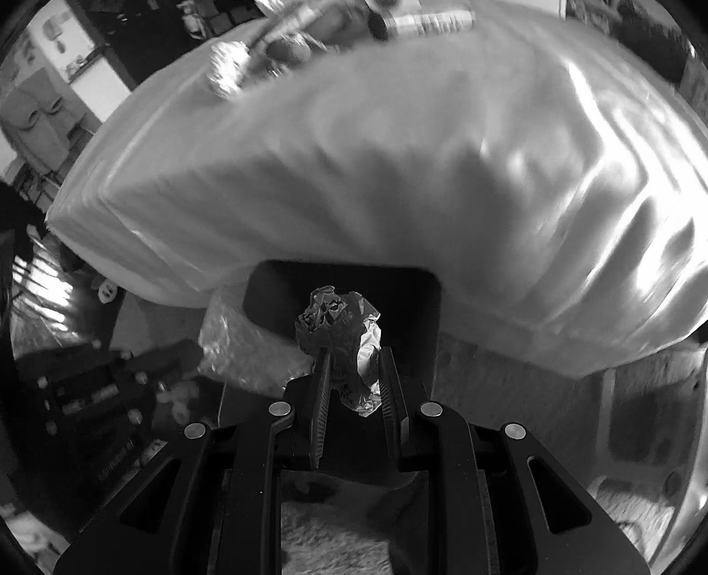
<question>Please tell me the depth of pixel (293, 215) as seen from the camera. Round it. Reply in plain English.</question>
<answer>Maybe 17 centimeters.</answer>
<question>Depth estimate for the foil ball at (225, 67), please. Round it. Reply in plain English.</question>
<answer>13 centimeters, roughly.</answer>
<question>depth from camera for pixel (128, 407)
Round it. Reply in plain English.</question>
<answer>About 9 centimeters from the camera.</answer>
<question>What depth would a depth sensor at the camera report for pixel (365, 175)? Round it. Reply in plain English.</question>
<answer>Roughly 12 centimeters.</answer>
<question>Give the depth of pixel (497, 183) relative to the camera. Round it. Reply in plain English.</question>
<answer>Approximately 10 centimeters.</answer>
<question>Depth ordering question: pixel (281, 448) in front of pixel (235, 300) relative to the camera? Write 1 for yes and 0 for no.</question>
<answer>1</answer>
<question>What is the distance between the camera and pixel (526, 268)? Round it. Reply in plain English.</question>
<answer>It's 14 centimeters away.</answer>
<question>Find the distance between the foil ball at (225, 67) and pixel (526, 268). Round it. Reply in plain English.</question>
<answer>Just about 24 centimeters.</answer>
